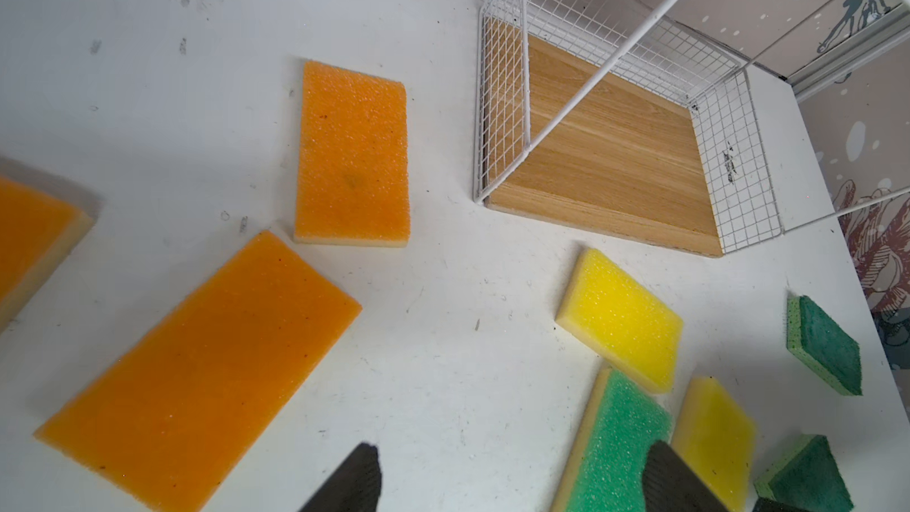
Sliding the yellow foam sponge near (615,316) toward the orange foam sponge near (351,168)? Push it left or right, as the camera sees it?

Left

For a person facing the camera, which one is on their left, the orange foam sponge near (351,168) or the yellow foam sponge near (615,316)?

The yellow foam sponge

